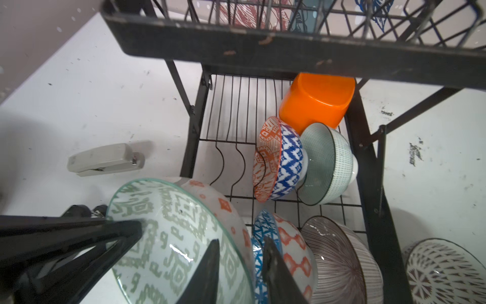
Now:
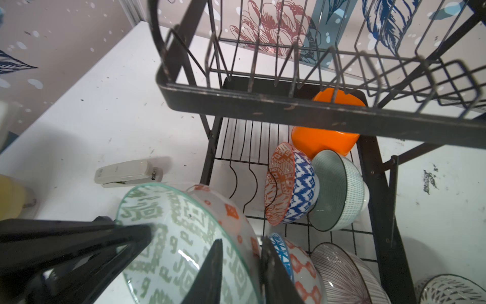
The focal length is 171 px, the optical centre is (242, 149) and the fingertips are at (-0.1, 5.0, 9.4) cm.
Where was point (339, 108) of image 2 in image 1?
[323, 37]
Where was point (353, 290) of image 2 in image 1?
[343, 261]
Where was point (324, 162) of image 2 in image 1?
[313, 137]
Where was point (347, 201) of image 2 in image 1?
[336, 171]
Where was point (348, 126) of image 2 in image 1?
[335, 65]
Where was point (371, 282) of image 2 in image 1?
[361, 249]
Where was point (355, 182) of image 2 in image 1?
[343, 152]
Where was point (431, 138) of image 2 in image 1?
[426, 78]
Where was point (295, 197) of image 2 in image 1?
[282, 170]
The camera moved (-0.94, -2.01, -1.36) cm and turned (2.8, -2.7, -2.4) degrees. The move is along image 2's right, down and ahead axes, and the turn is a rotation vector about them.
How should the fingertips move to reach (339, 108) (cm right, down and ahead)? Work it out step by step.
Same point in image 1: (323, 37)
Lens distortion: small
Corrected for the turn = (323, 37) rotated by (-2.8, 2.7, 2.4) degrees = (335, 50)
Parallax in y = 50 - 108 = -58 px
Pixels from centre = 50 - 149 = -99 px
Depth = (focal length × move down - pixels from centre × move ahead) / parallax = (171 × (-2.01) - (-99) × (-1.36)) / (-58) = (-343.71 - 134.64) / (-58) = -478.35 / (-58) = 8.2 cm
Right of the camera = (x - centre x) × depth / focal length = (339 - 242) × 8.2 / 171 = 4.7 cm
Down from the camera = (y - centre y) × depth / focal length = (108 - 149) × 8.2 / 171 = -2.0 cm
Offset = (right, down, depth) - fingertips = (4.7, -2.0, 8.2) - (-0.1, 5.0, 9.4) = (4.8, -7.0, -1.2) cm
If I closed now, would that point be between the fingertips? no
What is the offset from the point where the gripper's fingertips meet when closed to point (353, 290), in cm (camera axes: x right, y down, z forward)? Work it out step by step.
Same point in image 1: (343, 261)
Lens distortion: small
Corrected for the turn = (343, 261) rotated by (-2.8, 2.7, 2.4) degrees = (353, 282)
Parallax in y = 282 - 290 = -8 px, too small to triangulate
Depth ≈ 20.0 cm
Right of the camera ≈ 13.1 cm
Down from the camera ≈ 15.6 cm
Offset = (right, down, depth) - fingertips = (13.1, 15.6, 20.0) - (-0.1, 5.0, 9.4) = (13.2, 10.6, 10.6) cm
If I closed now, would that point be between the fingertips? no
